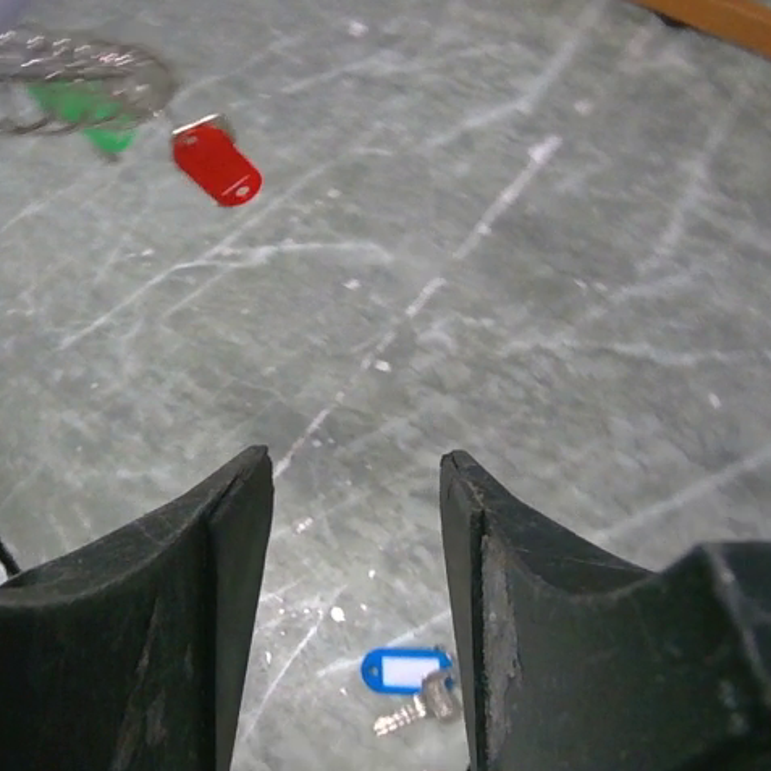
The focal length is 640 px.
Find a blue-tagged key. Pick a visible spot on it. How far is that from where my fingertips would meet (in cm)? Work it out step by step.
Where the fingertips would meet: at (367, 455), depth ≈ 14.9 cm
Blue-tagged key: at (391, 671), depth ≈ 32.6 cm
Ahead = object depth - fingertip depth = 32.6 - 14.9 = 17.7 cm
Right of the fingertips ≈ 0.9 cm
Down from the fingertips ≈ 13.1 cm
Distance = √(ahead² + right² + down²) = √(17.7² + 0.9² + 13.1²) = 22.0 cm
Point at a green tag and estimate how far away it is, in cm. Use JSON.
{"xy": [68, 101], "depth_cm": 16.8}
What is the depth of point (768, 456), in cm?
30.6
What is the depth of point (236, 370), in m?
0.41
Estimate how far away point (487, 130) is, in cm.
40.2
